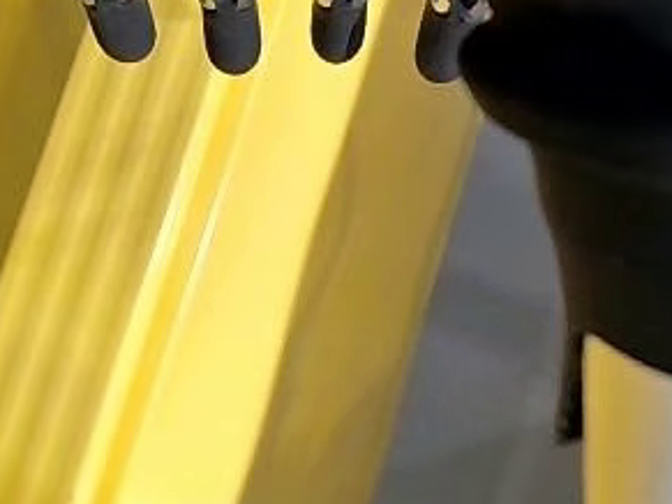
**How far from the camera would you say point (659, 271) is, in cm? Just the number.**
6.1

